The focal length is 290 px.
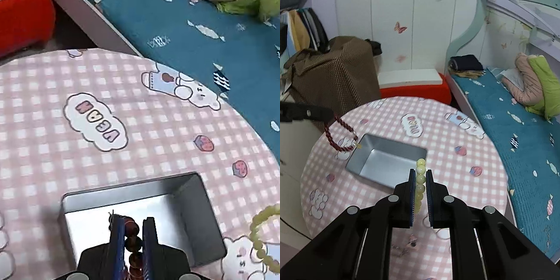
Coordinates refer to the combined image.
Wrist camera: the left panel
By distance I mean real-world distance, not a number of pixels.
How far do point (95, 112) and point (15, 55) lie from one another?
1.024 metres

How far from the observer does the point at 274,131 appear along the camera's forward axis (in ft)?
2.990

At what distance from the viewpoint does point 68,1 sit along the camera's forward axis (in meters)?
1.068

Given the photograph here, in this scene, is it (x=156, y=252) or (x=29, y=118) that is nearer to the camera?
(x=156, y=252)

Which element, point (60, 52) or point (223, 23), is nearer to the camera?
point (60, 52)

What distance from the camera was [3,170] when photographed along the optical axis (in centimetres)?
29.0

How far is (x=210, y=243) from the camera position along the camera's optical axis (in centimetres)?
27.5

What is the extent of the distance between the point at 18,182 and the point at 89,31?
3.004ft

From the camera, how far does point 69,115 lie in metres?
0.353

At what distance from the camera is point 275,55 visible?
1221 millimetres

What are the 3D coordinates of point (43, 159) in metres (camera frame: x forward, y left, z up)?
(0.313, 0.110, -0.021)

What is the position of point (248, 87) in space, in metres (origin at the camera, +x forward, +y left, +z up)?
(0.990, -0.402, 0.199)

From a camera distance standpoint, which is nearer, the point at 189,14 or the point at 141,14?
the point at 141,14

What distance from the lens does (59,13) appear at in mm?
1236

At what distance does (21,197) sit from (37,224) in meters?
0.035

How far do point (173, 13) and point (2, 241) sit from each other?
1079mm

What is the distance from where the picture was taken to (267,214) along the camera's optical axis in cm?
20.3
